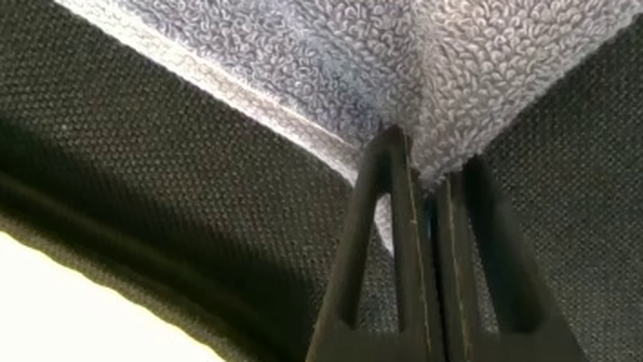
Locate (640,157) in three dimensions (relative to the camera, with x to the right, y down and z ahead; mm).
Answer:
(67, -5, 119)

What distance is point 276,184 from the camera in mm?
132

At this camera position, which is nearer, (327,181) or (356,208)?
(356,208)

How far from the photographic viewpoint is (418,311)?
0.293ft

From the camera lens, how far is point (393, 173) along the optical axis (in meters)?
0.115

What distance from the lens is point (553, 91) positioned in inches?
4.60

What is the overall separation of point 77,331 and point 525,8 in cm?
12.6

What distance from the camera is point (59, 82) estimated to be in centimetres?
12.7

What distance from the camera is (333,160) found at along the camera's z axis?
130 mm

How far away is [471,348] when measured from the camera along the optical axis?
82 mm

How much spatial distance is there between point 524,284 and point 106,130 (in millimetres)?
92

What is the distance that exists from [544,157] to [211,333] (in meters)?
0.082

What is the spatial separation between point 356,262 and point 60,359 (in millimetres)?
94

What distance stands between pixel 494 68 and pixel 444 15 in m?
0.014

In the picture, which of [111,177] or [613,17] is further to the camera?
[111,177]

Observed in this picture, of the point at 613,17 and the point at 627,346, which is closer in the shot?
the point at 613,17

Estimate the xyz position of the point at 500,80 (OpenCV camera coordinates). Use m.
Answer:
(0.036, -0.020, 0.116)

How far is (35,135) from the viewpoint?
134mm

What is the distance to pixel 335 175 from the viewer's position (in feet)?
0.426

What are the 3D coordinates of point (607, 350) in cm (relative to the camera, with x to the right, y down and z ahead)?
(7.2, 4.3, 14.1)

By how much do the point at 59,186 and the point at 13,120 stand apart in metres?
0.017
